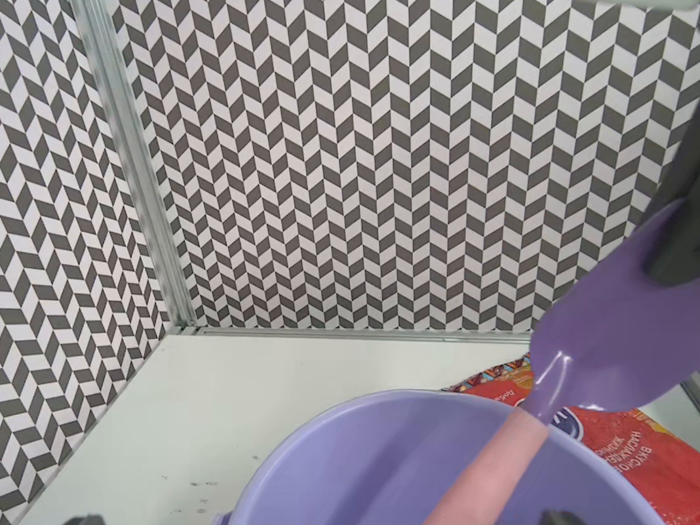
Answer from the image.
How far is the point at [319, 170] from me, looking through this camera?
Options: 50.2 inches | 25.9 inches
25.9 inches
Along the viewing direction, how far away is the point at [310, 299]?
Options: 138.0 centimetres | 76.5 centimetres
76.5 centimetres
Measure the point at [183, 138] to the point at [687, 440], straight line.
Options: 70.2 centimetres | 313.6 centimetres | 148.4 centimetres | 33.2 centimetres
70.2 centimetres
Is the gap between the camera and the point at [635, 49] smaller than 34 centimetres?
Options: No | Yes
No
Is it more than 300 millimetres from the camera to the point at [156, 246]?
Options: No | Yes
Yes
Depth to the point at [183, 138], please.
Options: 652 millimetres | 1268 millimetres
652 millimetres
